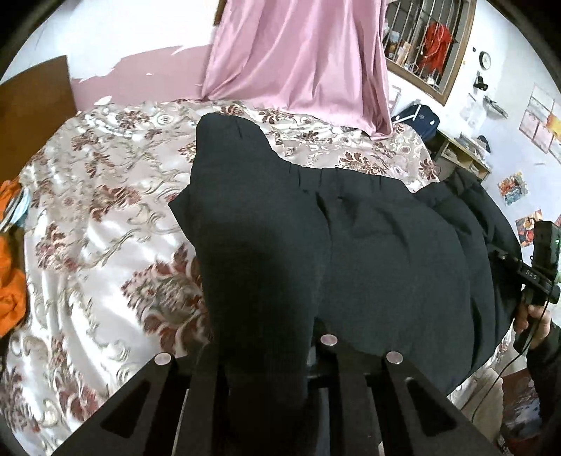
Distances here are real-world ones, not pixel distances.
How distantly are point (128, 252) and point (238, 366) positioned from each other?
275mm

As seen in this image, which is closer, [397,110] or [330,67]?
[330,67]

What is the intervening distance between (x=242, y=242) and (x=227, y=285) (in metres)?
0.022

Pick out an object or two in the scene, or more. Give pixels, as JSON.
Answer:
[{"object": "pink curtain", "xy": [301, 52]}, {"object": "trousers", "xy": [378, 252]}, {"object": "bed", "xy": [91, 224]}]

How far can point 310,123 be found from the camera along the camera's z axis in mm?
896

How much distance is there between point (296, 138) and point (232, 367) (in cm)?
86.7

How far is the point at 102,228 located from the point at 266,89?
1.070 metres

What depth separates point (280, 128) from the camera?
0.838 meters

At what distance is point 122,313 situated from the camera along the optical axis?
21.3cm

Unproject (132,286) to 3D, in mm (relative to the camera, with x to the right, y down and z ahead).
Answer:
(-190, 55, 233)

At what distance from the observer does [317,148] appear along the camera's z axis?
25.26 inches

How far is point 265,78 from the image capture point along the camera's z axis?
87.9cm

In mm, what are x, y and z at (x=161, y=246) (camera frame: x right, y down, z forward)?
(-166, 3, 280)

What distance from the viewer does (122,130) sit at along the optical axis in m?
0.623

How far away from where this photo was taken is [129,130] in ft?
2.046

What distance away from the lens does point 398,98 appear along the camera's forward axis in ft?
3.539

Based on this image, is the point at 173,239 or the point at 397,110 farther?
the point at 397,110

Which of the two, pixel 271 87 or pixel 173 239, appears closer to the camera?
pixel 173 239
